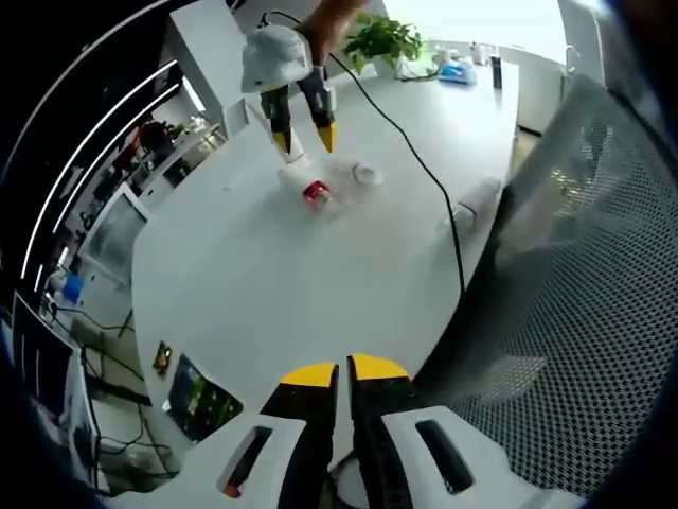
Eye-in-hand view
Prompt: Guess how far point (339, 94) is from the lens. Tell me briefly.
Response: Measured from the camera, point (339, 94) is 769mm away.

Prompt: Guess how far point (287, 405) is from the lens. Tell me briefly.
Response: Measured from the camera, point (287, 405) is 66mm away.

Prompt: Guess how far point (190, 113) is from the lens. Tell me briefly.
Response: Measured from the camera, point (190, 113) is 3524mm away.

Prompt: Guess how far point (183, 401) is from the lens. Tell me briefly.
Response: Measured from the camera, point (183, 401) is 213mm away.

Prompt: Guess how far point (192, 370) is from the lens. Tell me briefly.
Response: Measured from the camera, point (192, 370) is 242mm away.

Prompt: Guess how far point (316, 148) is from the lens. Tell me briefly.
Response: Measured from the camera, point (316, 148) is 480mm away.

